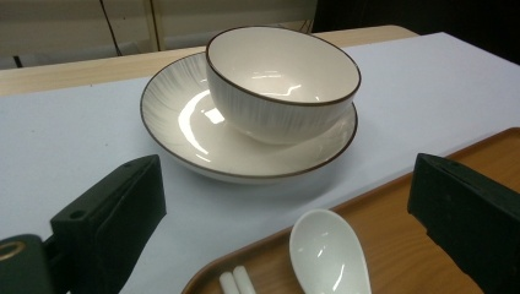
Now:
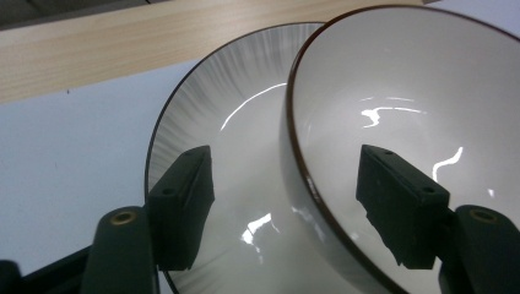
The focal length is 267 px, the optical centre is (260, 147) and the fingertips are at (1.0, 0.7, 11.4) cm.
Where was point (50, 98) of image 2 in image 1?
[80, 88]
